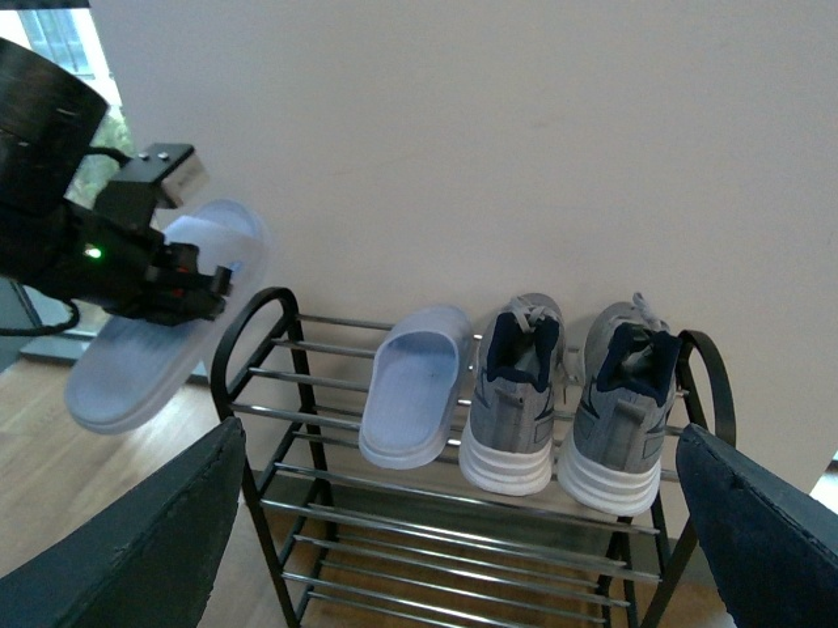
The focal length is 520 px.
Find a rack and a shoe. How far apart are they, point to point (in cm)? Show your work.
Rack: pixel (394, 555), depth ≈ 93.1 cm
Shoe: pixel (507, 435), depth ≈ 44.8 cm
Difference across the image ≈ 34.5 cm
Depth difference = 93.1 − 44.8 = 48.3 cm
Distance = √(difference across the image² + depth difference²) = √(34.5² + 48.3²) = 59.4 cm
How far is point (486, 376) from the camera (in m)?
0.450
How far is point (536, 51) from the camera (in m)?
0.487
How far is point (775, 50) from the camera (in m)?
0.453
